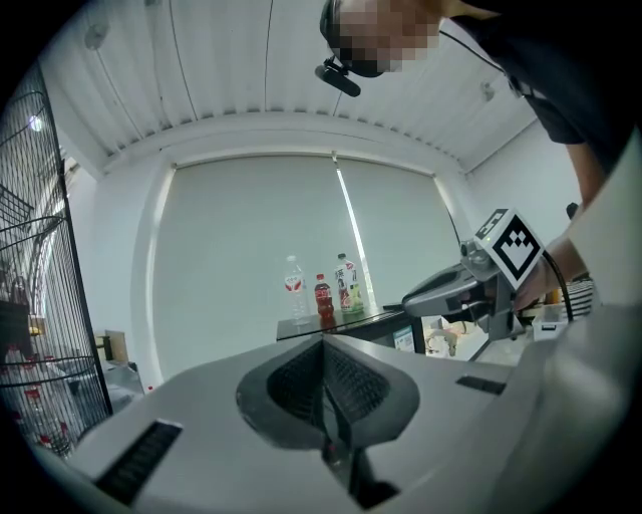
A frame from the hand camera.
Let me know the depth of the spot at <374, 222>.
140 centimeters

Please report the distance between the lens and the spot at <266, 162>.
134 centimeters

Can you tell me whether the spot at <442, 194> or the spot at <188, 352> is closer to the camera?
The spot at <188, 352>

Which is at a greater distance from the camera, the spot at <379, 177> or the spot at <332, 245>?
The spot at <379, 177>

